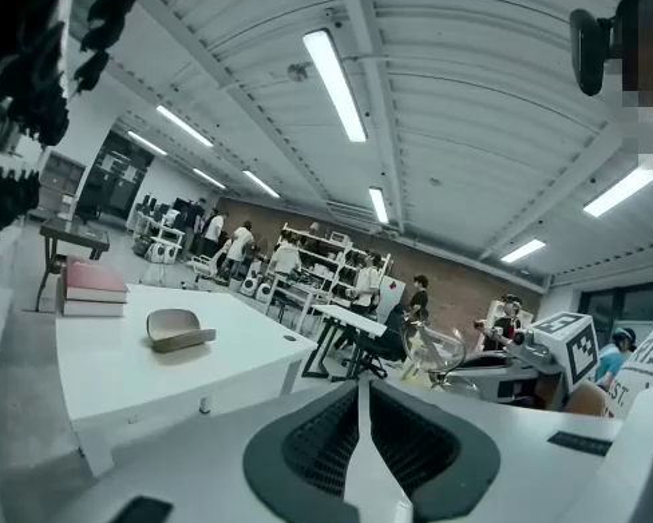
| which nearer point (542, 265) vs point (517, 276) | Point (542, 265). |
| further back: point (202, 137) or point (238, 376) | Point (202, 137). |
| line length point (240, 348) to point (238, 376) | 0.13 m. |
